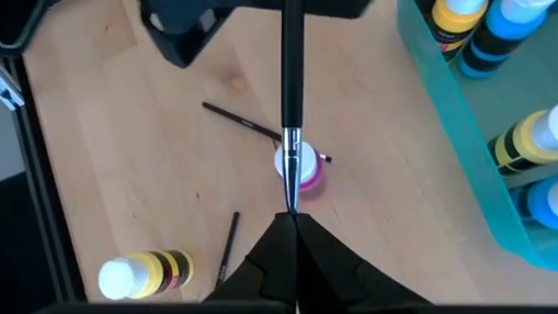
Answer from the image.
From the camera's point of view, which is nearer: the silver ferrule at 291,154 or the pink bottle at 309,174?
It's the silver ferrule.

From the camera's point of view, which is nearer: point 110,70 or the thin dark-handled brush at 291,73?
It's the thin dark-handled brush at 291,73.

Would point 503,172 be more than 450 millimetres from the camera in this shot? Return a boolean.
False

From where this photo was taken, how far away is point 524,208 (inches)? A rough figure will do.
About 9 inches from the camera.

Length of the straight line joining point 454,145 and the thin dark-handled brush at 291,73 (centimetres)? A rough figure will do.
About 26 centimetres.

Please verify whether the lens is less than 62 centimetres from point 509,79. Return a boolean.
True

